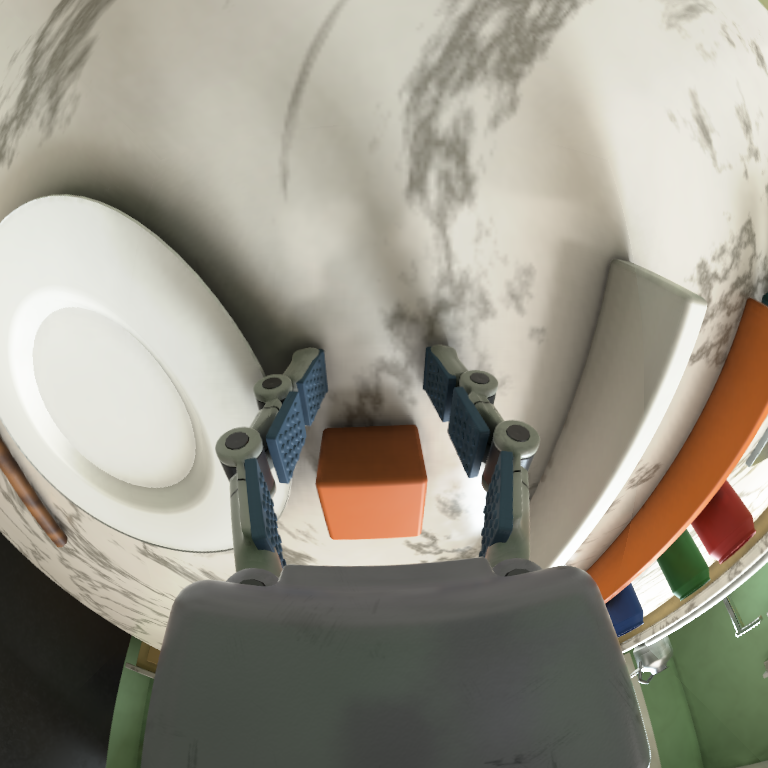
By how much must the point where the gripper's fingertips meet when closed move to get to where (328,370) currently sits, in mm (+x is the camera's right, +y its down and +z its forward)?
(-22, -7, 13)

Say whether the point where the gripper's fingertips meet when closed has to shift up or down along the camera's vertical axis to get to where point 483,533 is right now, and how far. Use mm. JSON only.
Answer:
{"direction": "down", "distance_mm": 43}

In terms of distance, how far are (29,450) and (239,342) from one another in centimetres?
24.3

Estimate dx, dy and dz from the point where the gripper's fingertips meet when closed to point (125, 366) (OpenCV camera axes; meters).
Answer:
(-0.134, -0.010, -0.001)

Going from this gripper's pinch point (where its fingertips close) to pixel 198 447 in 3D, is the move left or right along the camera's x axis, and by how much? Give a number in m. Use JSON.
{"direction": "left", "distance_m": 0.102}

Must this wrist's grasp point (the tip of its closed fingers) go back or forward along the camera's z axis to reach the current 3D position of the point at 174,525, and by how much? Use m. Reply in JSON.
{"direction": "forward", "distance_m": 0.055}

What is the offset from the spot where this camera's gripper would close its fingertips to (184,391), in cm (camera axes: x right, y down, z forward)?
(-8.9, 0.3, -0.5)

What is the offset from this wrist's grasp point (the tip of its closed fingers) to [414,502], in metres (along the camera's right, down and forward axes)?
(0.018, 0.055, 0.007)

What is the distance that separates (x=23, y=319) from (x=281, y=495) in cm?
19.1

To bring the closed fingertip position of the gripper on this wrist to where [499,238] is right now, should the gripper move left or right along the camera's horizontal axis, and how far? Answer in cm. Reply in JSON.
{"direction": "right", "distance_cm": 5.1}

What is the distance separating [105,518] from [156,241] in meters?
0.246

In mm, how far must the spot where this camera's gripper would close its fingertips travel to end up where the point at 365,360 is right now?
16

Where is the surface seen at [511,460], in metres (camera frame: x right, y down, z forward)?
(0.036, 0.022, 0.087)

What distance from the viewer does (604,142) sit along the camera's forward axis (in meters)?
0.095

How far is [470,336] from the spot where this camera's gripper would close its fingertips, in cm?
4.9

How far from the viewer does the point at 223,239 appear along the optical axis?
116 millimetres

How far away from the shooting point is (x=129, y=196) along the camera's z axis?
9.9cm

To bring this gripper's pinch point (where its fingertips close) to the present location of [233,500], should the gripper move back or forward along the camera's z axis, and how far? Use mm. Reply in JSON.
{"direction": "back", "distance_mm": 58}

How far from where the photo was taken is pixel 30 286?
94 millimetres

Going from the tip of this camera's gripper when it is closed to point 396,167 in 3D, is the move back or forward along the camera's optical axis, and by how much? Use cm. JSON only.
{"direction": "back", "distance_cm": 3.4}
